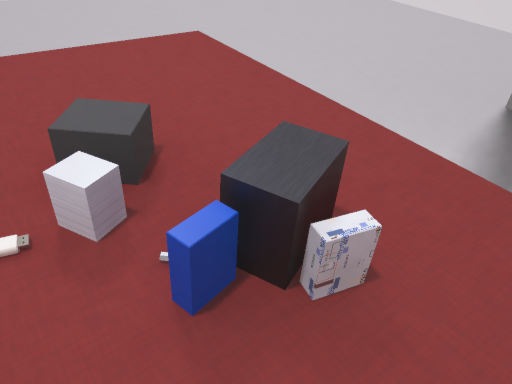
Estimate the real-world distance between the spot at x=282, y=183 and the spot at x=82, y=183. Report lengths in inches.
6.7in.
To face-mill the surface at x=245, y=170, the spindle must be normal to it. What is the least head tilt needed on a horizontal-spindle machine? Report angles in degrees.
90 deg.
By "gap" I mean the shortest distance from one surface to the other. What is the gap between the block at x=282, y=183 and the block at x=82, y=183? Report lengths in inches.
4.2in.
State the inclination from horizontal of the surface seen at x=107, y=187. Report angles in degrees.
90 deg.
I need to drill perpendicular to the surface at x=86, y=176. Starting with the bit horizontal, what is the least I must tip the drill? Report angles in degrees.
90 deg.
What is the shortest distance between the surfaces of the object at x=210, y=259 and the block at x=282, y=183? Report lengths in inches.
0.3in.
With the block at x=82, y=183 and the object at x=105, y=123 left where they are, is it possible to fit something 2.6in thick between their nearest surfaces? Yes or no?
No.
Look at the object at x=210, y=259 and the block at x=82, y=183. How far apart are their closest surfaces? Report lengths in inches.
4.0in.
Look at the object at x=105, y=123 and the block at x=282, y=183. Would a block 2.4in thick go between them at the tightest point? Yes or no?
Yes.
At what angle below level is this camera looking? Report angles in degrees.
37 deg.
